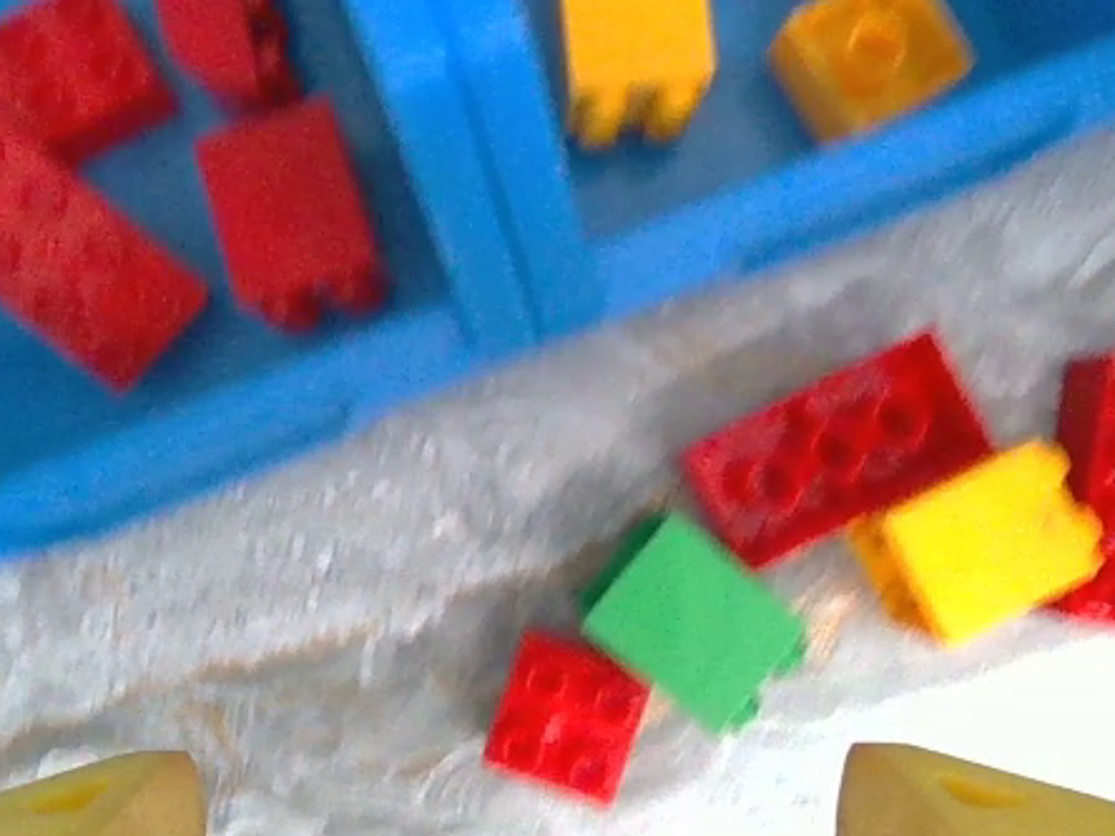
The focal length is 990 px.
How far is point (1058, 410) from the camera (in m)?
0.243
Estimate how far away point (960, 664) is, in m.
0.242
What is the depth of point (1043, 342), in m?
0.245
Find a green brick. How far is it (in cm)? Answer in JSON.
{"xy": [686, 618], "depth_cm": 21.3}
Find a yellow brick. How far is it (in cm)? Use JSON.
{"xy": [872, 48], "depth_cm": 22.5}
